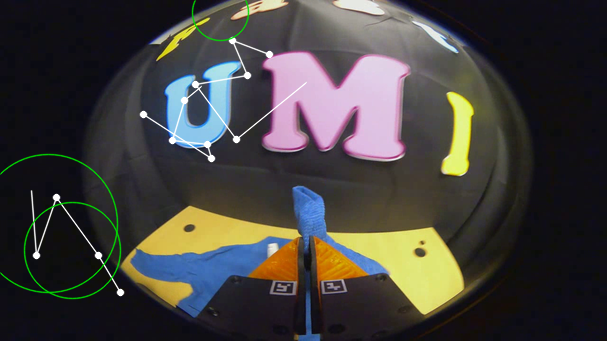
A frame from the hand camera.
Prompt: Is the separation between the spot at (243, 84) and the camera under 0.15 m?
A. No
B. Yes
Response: A

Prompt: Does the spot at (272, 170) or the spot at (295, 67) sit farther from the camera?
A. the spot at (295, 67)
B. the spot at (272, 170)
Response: B

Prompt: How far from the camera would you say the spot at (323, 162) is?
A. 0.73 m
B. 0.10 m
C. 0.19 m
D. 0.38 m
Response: D

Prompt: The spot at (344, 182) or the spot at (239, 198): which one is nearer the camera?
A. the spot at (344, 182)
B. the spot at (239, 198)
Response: A

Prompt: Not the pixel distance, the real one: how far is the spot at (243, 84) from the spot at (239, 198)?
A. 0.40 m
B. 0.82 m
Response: A

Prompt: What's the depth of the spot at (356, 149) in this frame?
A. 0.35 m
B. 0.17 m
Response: A

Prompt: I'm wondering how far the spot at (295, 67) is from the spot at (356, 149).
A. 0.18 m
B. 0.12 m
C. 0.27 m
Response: C

